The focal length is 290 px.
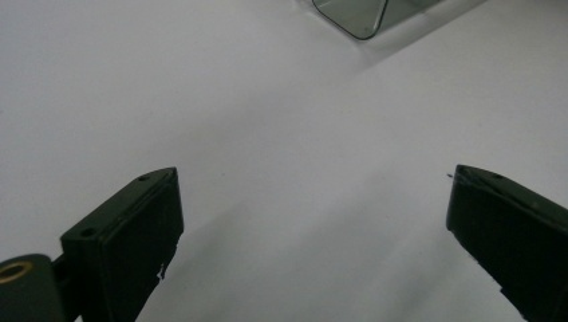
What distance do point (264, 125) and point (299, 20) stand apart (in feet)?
0.295

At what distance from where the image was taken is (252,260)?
112 mm

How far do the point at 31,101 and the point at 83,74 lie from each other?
0.093 ft

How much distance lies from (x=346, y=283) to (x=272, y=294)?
28 mm

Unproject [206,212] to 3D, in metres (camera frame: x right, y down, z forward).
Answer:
(-0.032, 0.021, 0.121)

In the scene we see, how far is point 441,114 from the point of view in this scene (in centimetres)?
15.2

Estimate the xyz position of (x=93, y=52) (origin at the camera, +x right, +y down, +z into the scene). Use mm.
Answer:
(-113, -64, 170)

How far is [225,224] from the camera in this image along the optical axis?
0.389ft

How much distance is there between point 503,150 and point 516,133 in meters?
0.015

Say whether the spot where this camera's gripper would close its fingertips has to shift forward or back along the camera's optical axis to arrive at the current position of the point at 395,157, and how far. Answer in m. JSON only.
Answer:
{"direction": "forward", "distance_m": 0.024}

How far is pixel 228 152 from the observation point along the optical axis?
13.7 centimetres

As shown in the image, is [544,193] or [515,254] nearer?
[515,254]

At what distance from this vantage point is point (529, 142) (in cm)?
14.4

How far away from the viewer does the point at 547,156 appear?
139 millimetres

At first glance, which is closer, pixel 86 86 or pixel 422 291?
pixel 422 291

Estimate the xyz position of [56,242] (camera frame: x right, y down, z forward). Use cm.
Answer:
(-8.9, 3.2, 11.3)

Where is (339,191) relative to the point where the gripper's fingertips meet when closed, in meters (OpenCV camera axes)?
(0.015, 0.006, 0.014)

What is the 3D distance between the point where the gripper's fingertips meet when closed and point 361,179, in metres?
0.031

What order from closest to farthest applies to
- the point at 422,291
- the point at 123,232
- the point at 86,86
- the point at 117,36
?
1. the point at 123,232
2. the point at 422,291
3. the point at 86,86
4. the point at 117,36

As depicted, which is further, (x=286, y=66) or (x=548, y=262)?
(x=286, y=66)

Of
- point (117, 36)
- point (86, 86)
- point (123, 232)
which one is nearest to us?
point (123, 232)

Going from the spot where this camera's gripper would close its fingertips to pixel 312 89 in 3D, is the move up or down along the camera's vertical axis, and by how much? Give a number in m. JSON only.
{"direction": "up", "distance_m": 0.047}

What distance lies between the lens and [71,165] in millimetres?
131

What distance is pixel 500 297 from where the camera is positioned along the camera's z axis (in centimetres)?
10.6

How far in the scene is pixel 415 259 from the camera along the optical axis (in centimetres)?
11.3

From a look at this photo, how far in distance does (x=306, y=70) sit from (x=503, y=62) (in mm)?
120

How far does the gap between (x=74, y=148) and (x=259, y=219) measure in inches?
3.73
